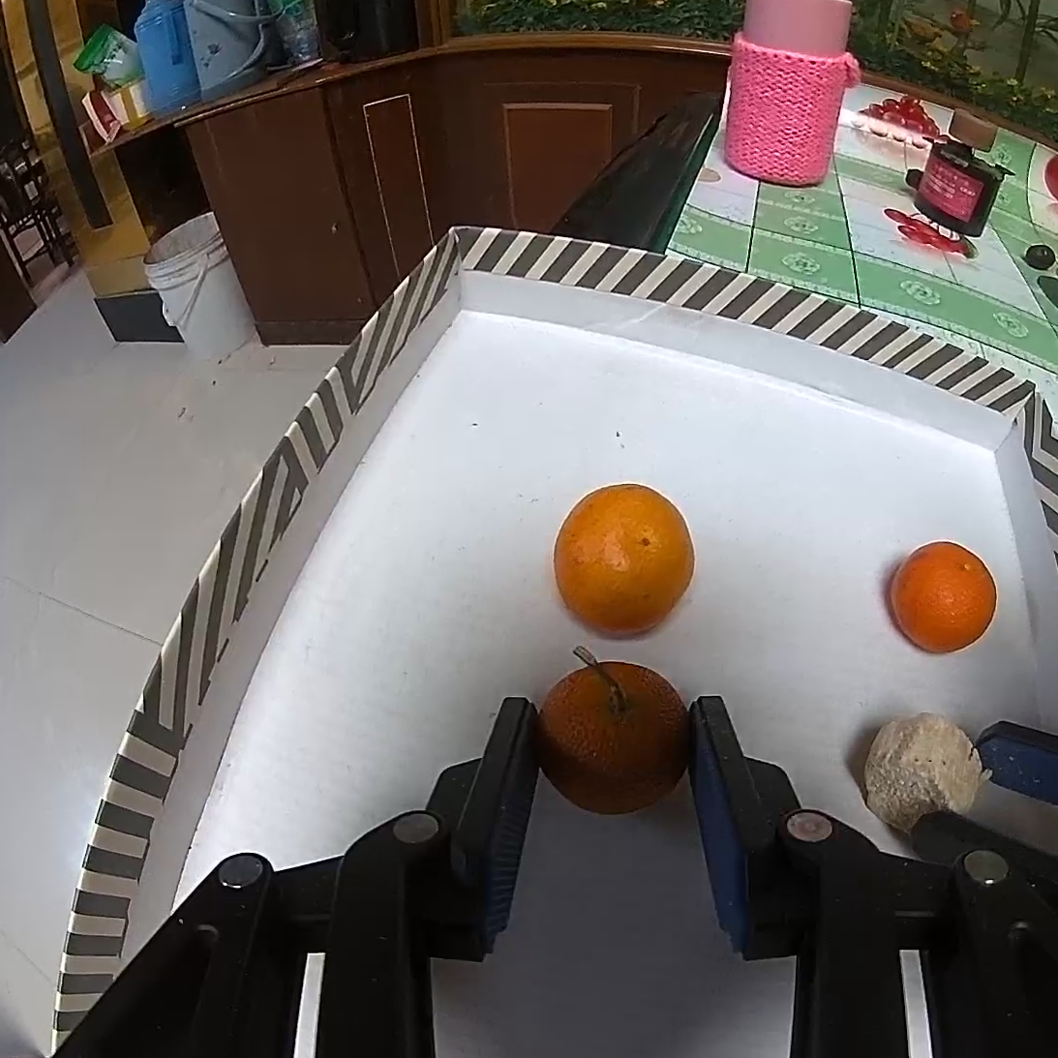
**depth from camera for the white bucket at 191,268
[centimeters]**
114.8 cm

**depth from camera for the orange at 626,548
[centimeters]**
12.7 cm

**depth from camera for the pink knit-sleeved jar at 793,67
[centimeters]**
25.6 cm

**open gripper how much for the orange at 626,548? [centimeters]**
3.2 cm

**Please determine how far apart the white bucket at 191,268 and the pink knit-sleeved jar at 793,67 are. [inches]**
62.4 in

